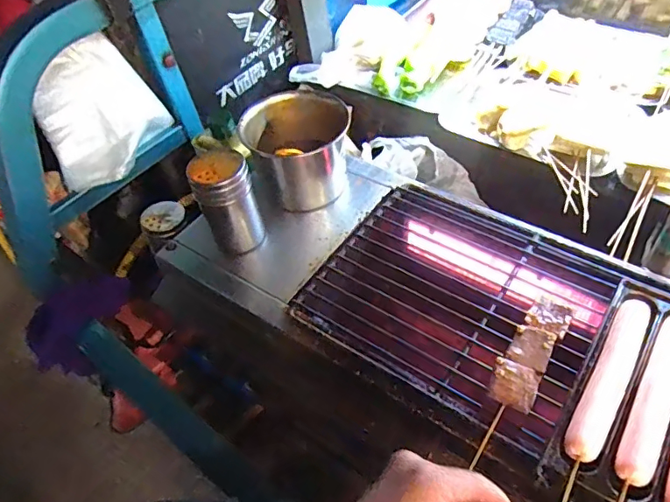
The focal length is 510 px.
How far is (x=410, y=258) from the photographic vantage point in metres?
0.59

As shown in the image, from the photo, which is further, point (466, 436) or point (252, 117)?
point (252, 117)

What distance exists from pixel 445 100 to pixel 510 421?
51.5 cm

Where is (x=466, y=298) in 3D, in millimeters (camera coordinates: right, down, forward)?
(142, 52, 543)

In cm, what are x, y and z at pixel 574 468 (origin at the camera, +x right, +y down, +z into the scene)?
(18.9, 17.1, 39.3)

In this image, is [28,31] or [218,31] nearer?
[28,31]

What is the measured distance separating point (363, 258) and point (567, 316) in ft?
0.75

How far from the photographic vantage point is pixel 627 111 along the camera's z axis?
72.2 cm

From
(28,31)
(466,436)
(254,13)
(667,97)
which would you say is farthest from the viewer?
(254,13)

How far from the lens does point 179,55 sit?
70.8 cm

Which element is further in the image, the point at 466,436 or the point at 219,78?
the point at 219,78

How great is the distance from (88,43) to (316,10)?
13.79 inches

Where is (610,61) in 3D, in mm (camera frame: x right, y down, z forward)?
(441, -302, 795)

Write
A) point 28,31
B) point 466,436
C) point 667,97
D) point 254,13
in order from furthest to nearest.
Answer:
point 254,13, point 667,97, point 28,31, point 466,436

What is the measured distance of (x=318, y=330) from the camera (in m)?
0.54

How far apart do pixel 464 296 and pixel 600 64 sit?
514 mm

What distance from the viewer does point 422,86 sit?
81.4 centimetres

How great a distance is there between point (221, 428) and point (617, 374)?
0.48 m

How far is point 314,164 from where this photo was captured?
2.060 feet

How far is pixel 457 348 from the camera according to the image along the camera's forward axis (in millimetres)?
503

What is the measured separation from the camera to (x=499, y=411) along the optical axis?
44.2 centimetres

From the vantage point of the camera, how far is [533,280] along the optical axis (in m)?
0.61

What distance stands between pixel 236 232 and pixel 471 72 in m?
0.48
